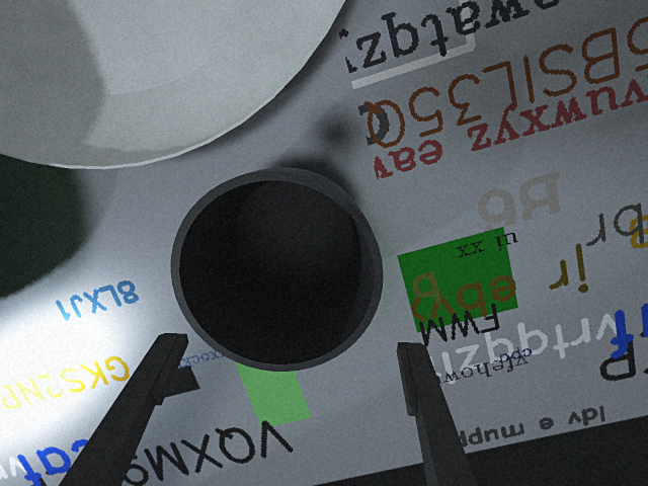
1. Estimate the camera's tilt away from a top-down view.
~16°.
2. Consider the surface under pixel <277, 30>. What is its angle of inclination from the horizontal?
~22°.
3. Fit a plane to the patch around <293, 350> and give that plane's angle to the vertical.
~1°.
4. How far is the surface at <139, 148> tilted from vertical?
~55°.
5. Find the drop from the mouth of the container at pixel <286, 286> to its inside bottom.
~59 millimeters.
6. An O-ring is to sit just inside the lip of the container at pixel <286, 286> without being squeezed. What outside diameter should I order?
~71 millimeters.
